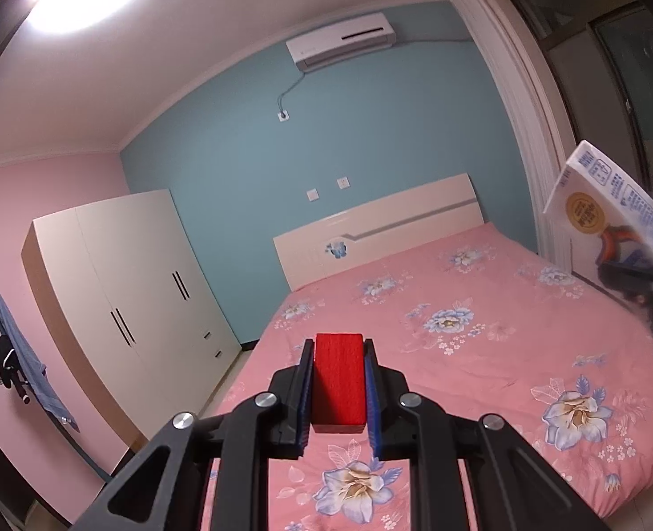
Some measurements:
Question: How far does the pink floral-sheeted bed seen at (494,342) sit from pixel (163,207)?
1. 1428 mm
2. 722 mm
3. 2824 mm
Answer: 3

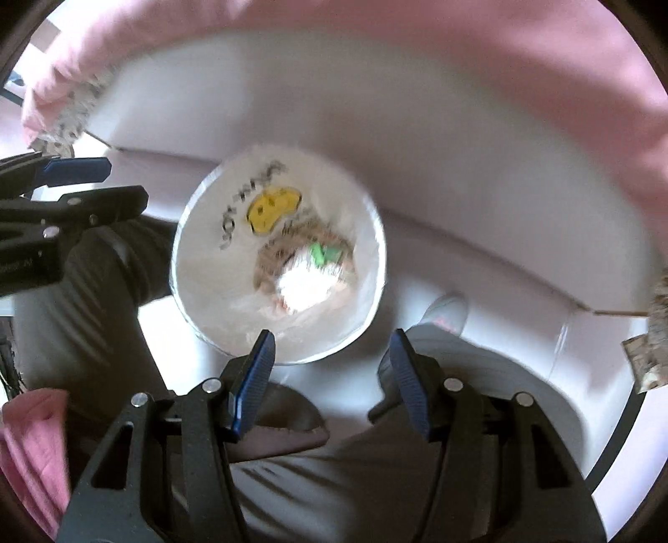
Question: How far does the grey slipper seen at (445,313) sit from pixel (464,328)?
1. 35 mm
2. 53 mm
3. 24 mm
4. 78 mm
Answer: 4

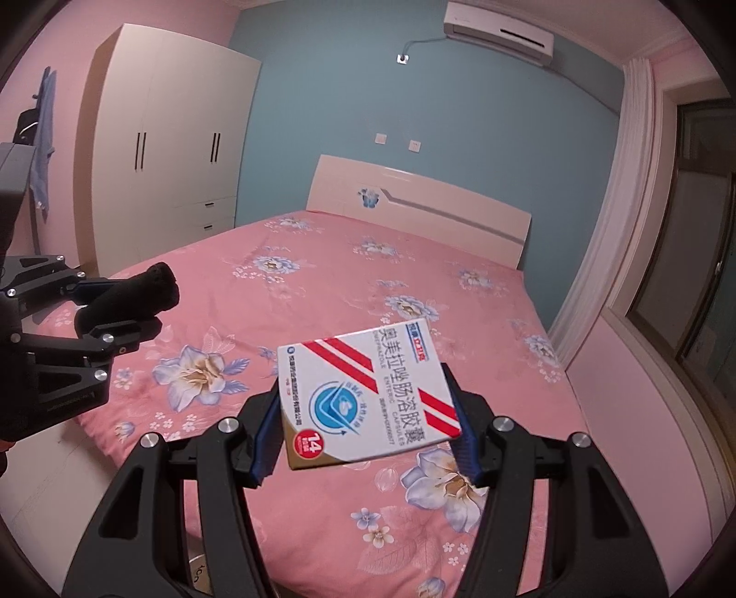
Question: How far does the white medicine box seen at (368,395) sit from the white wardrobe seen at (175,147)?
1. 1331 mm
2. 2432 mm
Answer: 2

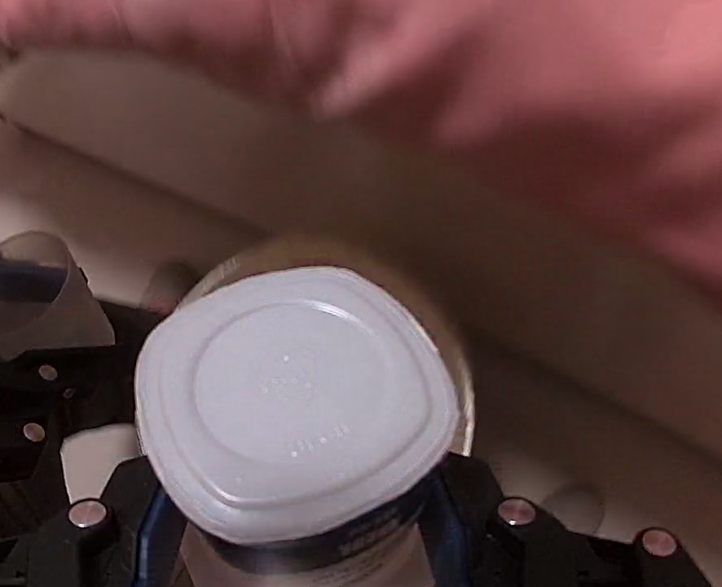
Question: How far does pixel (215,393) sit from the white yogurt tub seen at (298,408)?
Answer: 15 mm

